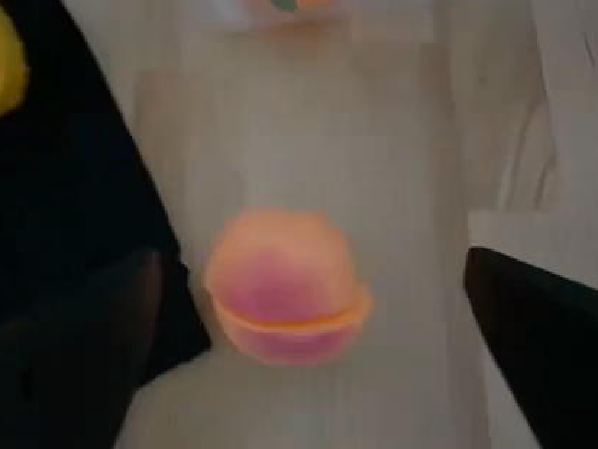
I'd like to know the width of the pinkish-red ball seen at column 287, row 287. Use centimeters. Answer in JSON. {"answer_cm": 4.9}
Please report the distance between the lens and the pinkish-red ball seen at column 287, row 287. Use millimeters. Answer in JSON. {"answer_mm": 151}
